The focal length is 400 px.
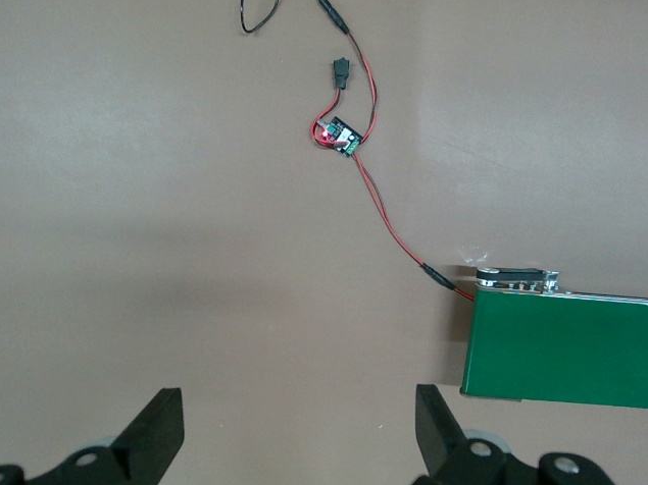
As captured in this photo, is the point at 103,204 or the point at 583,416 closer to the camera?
the point at 103,204

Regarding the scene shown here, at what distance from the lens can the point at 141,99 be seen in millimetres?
551

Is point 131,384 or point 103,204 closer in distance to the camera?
point 103,204

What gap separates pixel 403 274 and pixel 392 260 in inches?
1.08

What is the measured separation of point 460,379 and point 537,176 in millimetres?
323

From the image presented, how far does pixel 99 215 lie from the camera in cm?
57.6

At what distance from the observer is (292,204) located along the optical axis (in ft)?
1.871

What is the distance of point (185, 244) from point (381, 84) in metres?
0.360

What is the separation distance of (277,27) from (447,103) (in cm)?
25.5

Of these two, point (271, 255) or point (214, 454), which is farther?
point (214, 454)

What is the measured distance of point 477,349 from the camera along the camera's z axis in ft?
1.736

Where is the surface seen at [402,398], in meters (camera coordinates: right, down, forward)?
(0.123, 0.245, 0.612)

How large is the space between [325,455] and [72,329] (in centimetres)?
44.0

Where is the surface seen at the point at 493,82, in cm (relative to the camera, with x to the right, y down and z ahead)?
(23.3, -22.1, 54.0)

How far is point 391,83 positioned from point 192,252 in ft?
1.220

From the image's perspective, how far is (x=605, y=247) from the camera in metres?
0.571

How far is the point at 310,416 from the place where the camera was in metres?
0.619

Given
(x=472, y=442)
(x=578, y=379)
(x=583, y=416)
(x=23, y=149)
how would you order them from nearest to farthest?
(x=472, y=442)
(x=578, y=379)
(x=23, y=149)
(x=583, y=416)

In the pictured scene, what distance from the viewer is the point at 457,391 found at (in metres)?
0.609

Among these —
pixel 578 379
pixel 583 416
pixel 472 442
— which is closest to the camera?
pixel 472 442

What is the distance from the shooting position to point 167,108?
1.813 ft

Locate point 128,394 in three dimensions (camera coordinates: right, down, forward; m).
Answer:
(-0.308, 0.240, 0.616)

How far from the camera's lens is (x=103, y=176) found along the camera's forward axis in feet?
1.863
